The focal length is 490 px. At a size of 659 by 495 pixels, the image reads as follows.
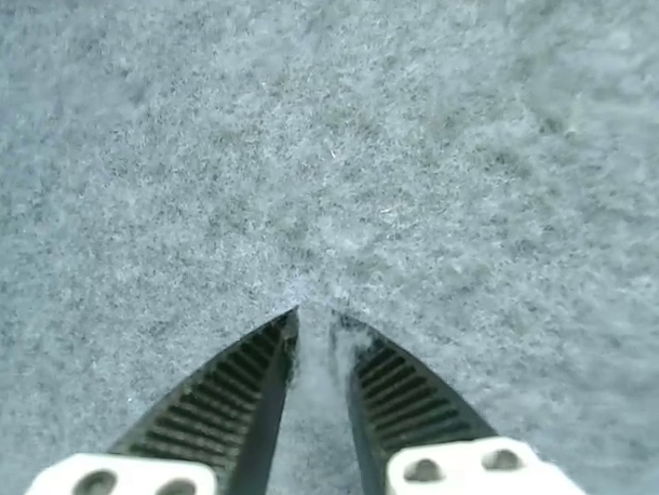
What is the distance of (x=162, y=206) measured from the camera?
0.18m

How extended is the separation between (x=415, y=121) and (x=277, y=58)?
2.24 inches

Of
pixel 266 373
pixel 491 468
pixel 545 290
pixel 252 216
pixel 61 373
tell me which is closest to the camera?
pixel 491 468

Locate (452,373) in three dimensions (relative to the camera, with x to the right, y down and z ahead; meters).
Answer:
(0.035, 0.035, 0.138)

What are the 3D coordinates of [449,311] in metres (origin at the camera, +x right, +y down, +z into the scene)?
(0.035, 0.018, 0.140)

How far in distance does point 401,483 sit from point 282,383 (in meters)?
0.05

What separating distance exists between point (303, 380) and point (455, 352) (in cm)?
4.7

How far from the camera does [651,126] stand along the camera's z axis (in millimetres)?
129

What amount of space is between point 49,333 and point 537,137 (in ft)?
0.62

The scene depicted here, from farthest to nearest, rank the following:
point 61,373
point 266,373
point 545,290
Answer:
point 61,373 > point 545,290 > point 266,373

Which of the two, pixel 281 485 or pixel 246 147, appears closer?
pixel 281 485

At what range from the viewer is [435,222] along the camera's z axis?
145 millimetres

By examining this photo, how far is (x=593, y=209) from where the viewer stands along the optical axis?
13.1 centimetres

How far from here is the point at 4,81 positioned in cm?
21.9

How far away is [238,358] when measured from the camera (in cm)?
11.1

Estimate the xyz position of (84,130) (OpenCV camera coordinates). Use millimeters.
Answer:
(-100, -48, 199)

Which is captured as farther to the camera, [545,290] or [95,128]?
[95,128]

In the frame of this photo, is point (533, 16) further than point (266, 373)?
Yes

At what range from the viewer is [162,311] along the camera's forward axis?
0.575 ft

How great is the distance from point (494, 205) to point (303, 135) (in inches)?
2.61

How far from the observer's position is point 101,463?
0.07 metres

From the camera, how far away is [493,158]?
0.14 meters

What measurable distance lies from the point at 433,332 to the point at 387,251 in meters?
0.03
